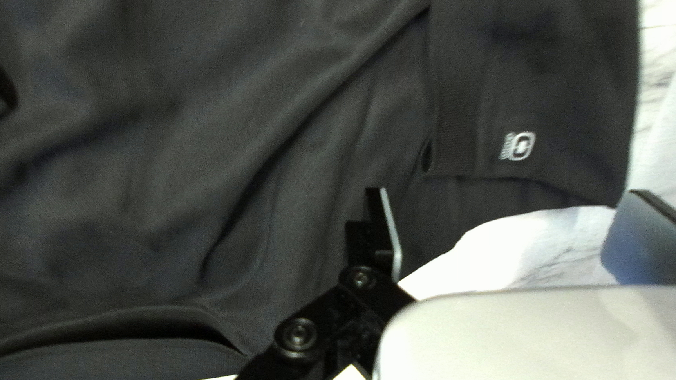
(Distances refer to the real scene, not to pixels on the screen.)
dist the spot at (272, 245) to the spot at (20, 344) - 13 centimetres
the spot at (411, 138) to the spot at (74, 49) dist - 15 centimetres
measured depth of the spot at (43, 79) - 16 centimetres
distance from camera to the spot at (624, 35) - 22 centimetres
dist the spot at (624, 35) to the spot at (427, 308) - 22 centimetres
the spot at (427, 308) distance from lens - 8 centimetres
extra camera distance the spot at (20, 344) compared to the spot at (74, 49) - 5 centimetres
